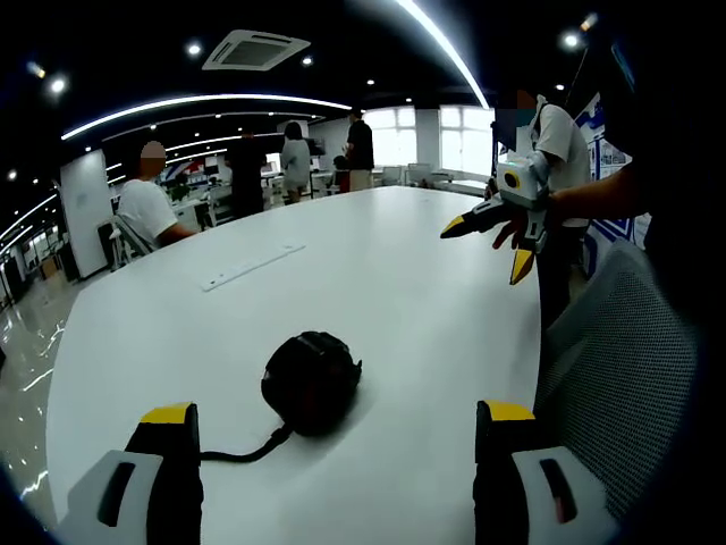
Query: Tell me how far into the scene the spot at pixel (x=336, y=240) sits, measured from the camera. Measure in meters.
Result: About 0.663 meters.
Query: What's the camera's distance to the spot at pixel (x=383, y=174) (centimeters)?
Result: About 481.1 centimeters.
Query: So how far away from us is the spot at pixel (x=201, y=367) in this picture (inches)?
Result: About 10.6 inches.
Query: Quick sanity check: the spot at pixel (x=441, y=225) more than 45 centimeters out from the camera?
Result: Yes.
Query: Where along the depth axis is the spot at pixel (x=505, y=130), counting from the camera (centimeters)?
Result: About 149.8 centimeters.
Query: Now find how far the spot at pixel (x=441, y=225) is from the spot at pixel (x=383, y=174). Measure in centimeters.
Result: About 464.0 centimeters.
